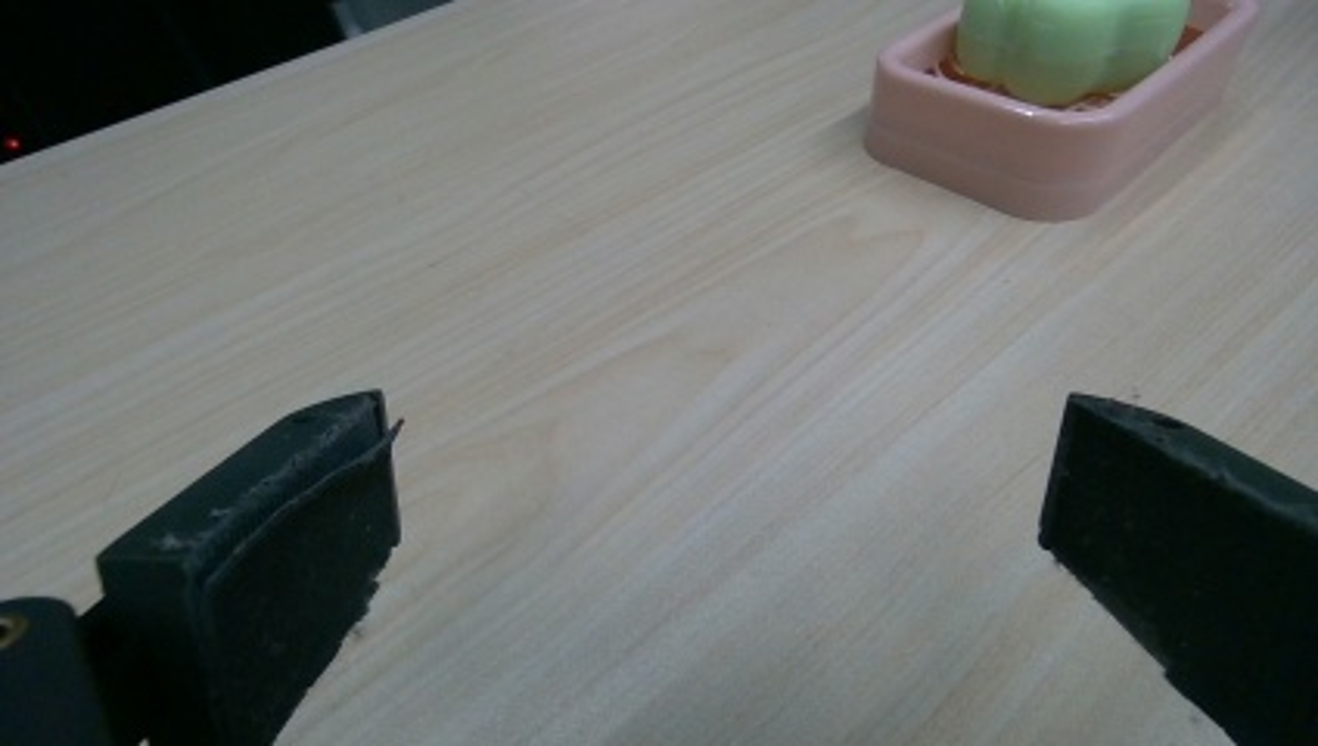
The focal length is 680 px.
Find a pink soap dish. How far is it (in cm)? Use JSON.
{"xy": [1030, 160], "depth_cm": 20.6}
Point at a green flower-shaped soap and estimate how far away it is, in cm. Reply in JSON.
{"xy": [1058, 51], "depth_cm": 21.2}
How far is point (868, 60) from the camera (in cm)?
30.4
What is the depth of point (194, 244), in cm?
27.2
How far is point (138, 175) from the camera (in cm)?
31.8
